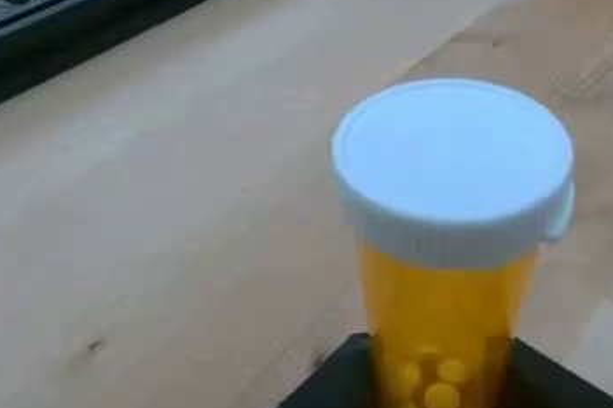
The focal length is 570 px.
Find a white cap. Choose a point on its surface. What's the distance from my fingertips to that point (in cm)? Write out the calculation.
Where the fingertips would meet: pixel (437, 364), depth: about 11.0 cm
White cap: pixel (453, 147), depth: about 5.7 cm
Forward = object depth - fingertip depth = 5.7 - 11.0 = -5.3 cm
Right of the fingertips: about -0.3 cm
Down from the fingertips: about -3.1 cm
Distance = sqrt(forward^2 + right^2 + down^2) = sqrt((-5.3)^2 + (-0.3)^2 + (-3.1)^2) = 6.1 cm
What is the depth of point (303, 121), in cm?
15.7
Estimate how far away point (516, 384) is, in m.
0.087
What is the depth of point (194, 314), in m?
0.117
